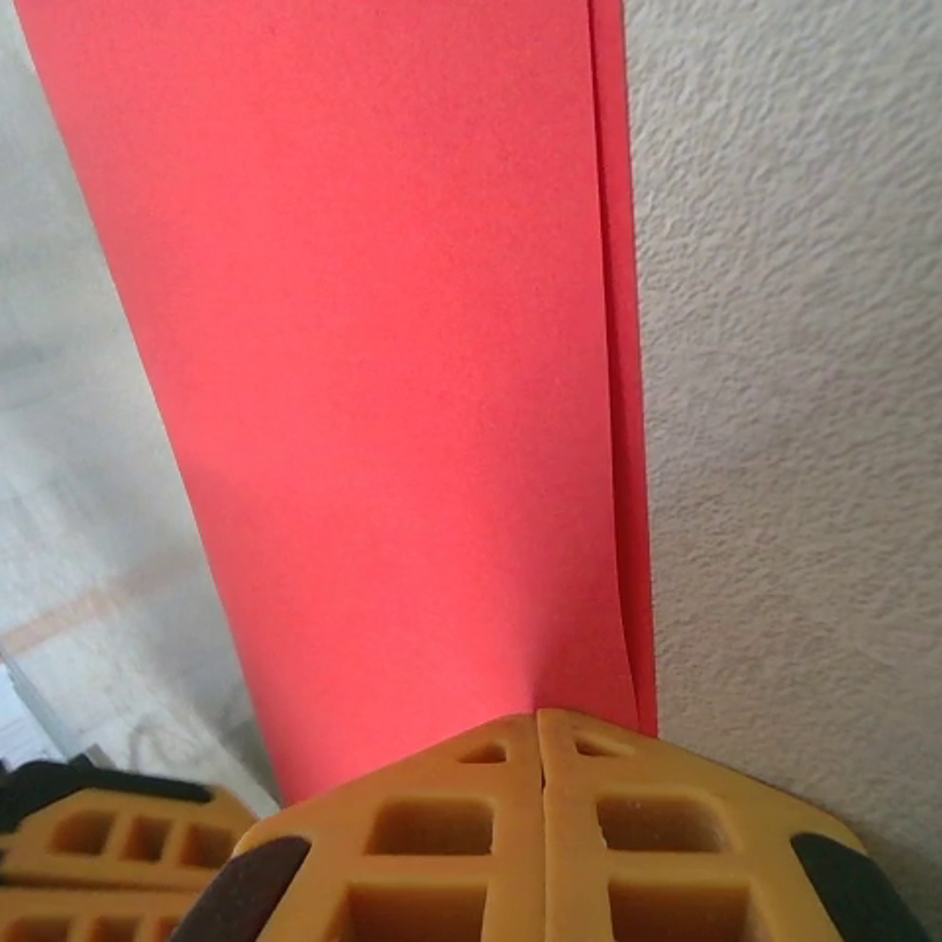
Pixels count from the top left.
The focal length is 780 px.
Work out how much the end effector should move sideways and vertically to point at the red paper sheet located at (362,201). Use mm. Left: 19 mm, up: 62 mm.
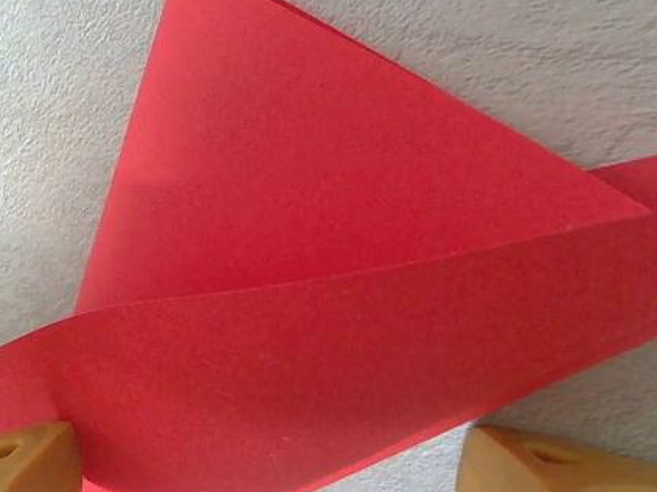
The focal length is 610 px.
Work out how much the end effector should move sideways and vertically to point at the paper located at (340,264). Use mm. Right: 9 mm, up: 30 mm.
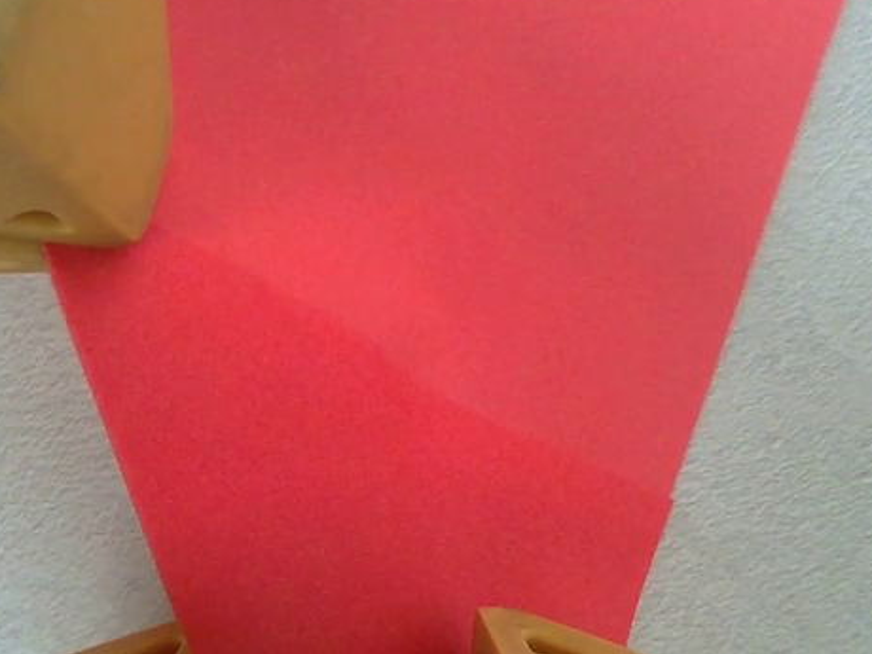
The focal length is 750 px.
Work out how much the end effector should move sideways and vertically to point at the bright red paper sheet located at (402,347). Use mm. Right: 6 mm, up: 30 mm.
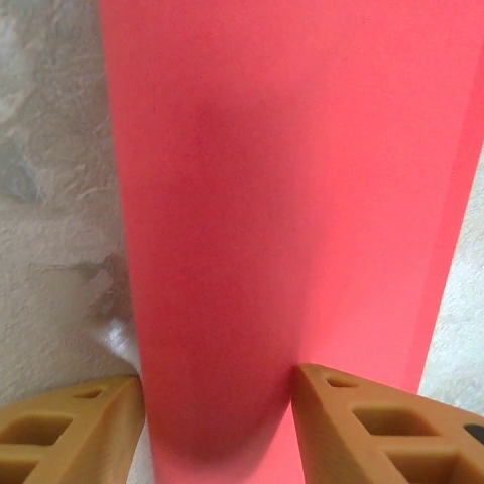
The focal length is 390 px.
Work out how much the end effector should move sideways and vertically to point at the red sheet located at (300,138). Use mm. Right: 17 mm, up: 57 mm.
